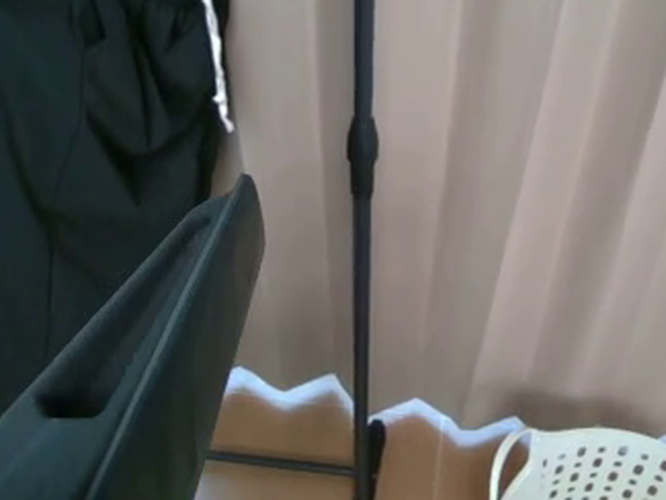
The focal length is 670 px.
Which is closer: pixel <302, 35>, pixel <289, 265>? Pixel <302, 35>
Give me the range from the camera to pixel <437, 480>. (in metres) 1.38 m
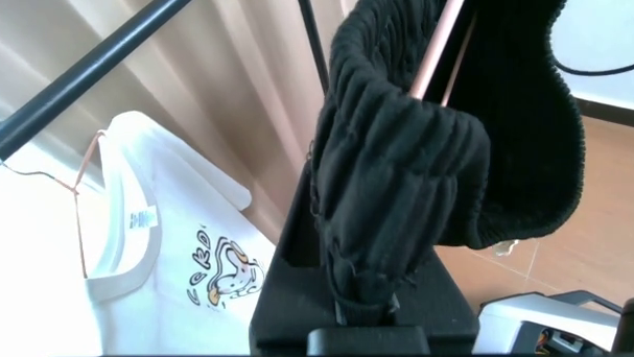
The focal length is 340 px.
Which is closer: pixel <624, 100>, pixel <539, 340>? Pixel <539, 340>
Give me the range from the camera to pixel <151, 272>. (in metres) 0.42 m
